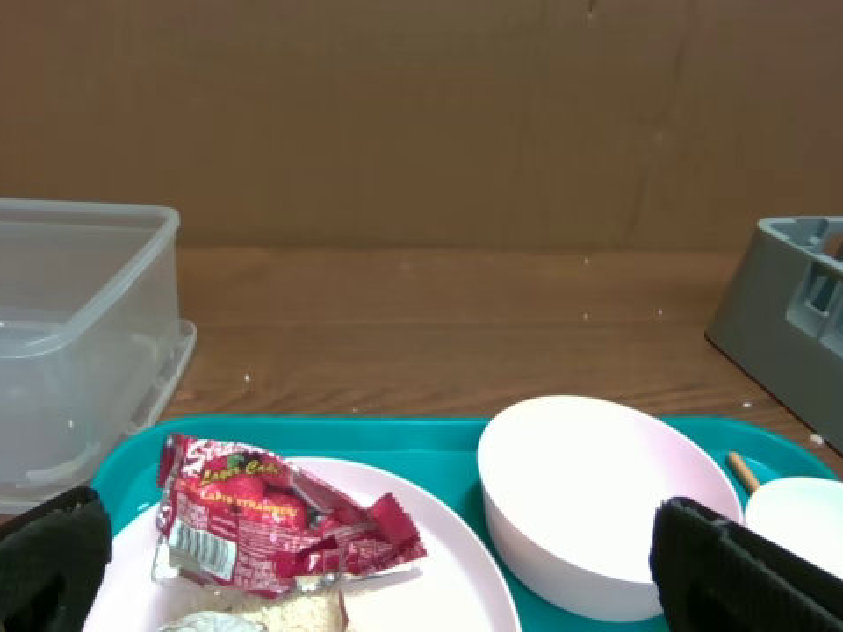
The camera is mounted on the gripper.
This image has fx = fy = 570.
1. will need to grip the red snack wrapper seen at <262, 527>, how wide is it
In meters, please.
0.056 m
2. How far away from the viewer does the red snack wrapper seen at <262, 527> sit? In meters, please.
0.267 m
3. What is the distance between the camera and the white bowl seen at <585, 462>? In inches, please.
12.6 in
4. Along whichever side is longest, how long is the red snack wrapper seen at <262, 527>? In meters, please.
0.117 m
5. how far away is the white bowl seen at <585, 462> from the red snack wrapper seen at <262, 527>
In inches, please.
7.1 in
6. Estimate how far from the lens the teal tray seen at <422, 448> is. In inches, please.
13.6 in
